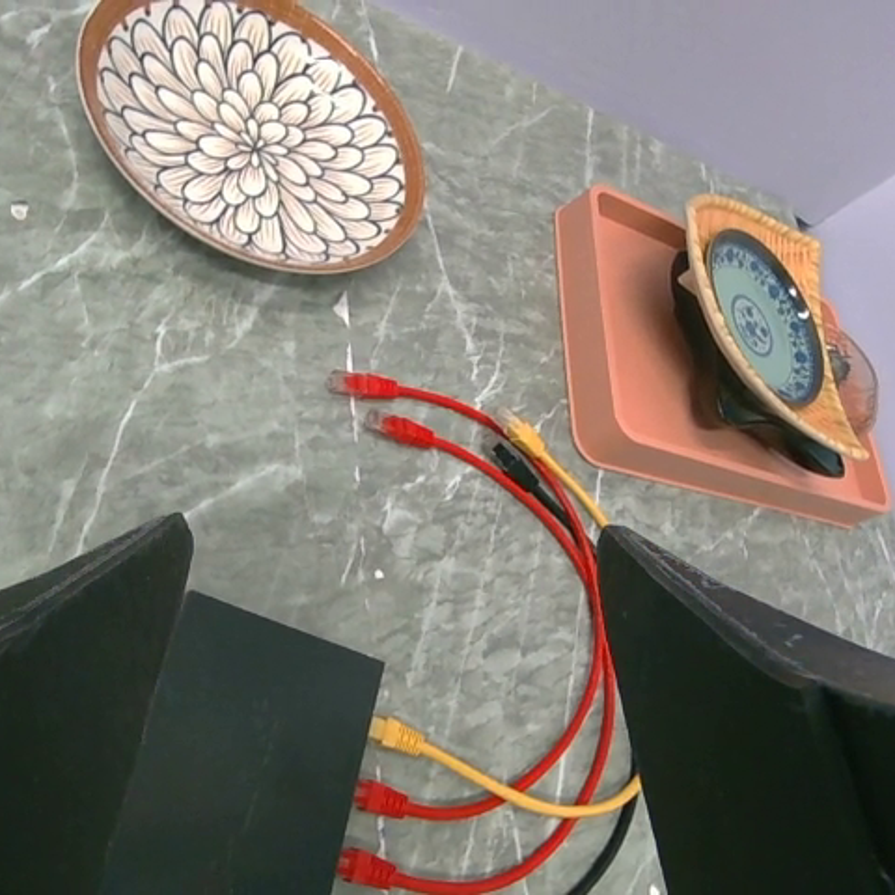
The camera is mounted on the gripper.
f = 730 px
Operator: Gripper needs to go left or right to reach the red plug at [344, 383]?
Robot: Measured against the claw, the red plug at [344, 383] lies left.
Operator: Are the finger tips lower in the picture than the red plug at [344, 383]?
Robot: Yes.
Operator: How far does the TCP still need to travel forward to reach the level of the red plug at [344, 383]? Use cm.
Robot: The approach-axis offset between the TCP and the red plug at [344, 383] is 21.1 cm.
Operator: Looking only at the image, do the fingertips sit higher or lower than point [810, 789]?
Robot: The fingertips are higher in the image.
